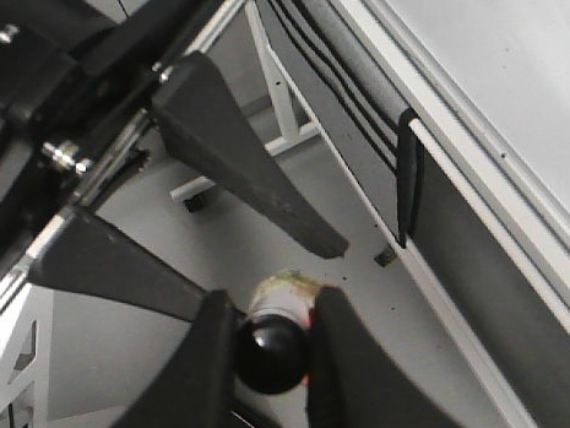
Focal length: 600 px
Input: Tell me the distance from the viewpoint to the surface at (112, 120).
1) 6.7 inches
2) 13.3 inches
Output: 1
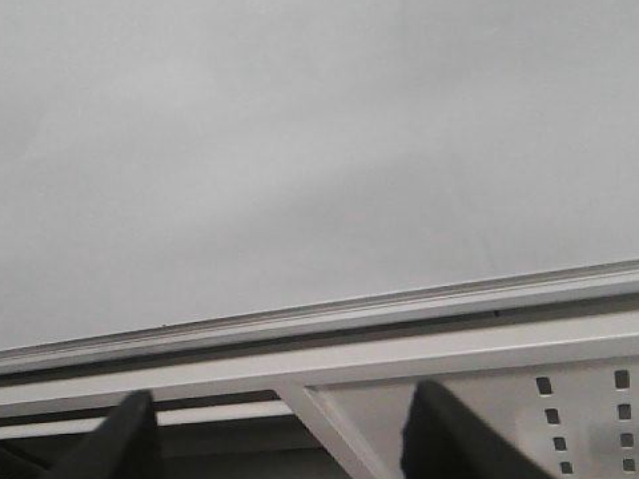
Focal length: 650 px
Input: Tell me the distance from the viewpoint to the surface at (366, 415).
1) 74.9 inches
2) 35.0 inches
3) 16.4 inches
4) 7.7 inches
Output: 3
